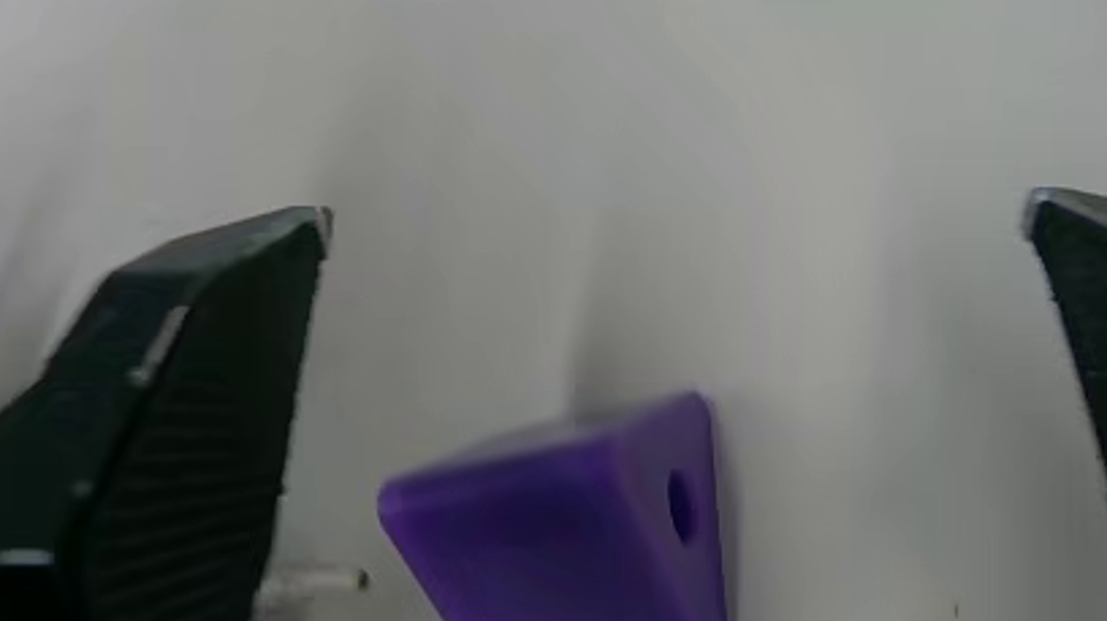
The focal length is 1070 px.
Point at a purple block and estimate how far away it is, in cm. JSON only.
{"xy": [560, 543], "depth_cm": 11.2}
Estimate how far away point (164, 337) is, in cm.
6.8
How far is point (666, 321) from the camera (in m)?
0.150
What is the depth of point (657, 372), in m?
0.146
